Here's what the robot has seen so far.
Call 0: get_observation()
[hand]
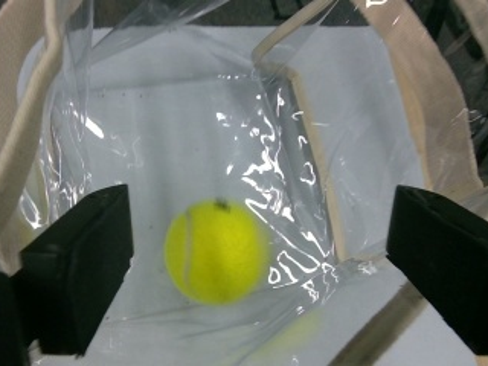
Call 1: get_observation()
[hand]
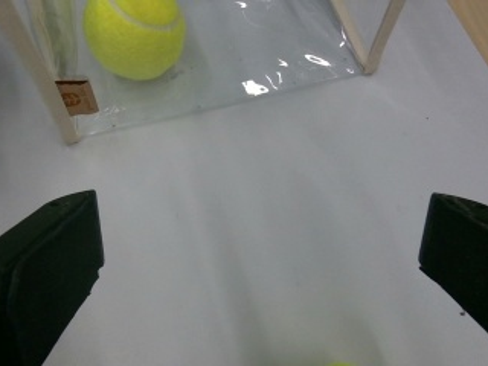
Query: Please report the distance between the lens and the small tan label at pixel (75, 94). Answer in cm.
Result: 19.2cm
